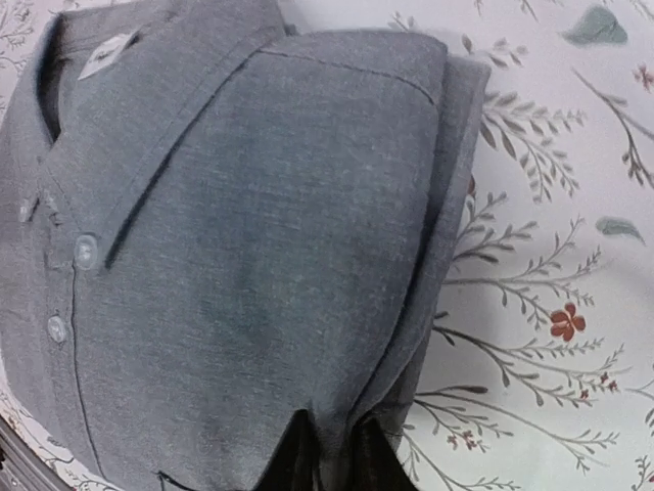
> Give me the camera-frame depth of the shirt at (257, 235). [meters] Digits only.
0.090
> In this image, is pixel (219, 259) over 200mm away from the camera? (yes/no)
No.
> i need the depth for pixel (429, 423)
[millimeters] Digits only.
113
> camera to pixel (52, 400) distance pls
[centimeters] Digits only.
11.2
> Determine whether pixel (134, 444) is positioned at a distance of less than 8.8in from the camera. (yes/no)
Yes.
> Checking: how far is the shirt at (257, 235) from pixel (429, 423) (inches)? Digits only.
3.6
